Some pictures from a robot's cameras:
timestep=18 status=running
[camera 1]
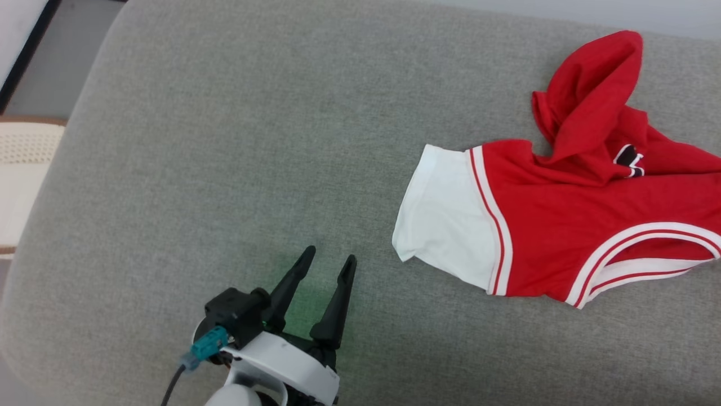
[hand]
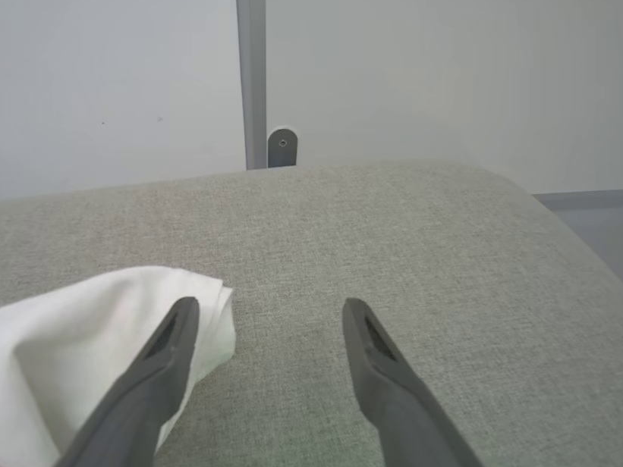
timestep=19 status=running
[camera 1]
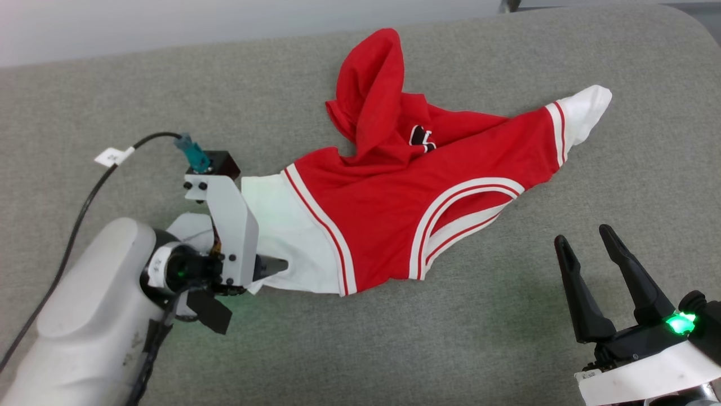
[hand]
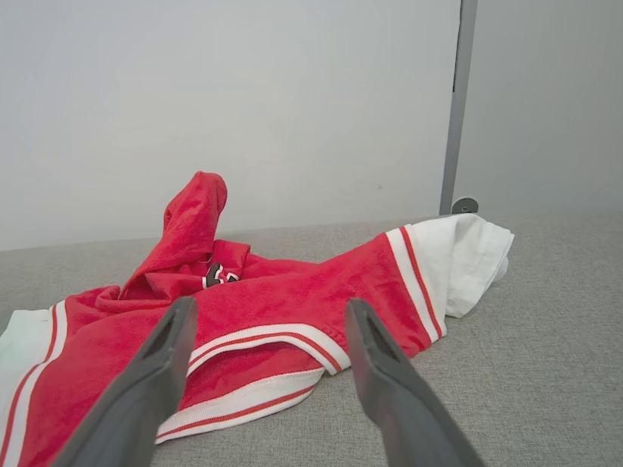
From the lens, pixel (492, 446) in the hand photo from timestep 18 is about 150 mm away.
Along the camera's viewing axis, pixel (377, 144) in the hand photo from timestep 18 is 537 mm out.
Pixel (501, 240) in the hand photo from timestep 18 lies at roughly 237 mm from the camera.
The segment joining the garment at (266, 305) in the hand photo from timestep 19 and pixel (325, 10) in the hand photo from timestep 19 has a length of 433 mm.
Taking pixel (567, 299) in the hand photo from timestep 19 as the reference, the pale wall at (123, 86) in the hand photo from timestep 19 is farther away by 243 mm.
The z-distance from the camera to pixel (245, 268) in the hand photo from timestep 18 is 204 mm.
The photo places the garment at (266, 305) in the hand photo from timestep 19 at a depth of 262 mm.
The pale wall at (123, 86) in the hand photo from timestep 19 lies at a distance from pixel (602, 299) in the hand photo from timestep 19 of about 638 mm.
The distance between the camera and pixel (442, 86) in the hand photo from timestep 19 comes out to 563 mm.
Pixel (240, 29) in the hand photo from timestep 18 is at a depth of 387 mm.
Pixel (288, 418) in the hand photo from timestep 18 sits 148 mm from the camera.
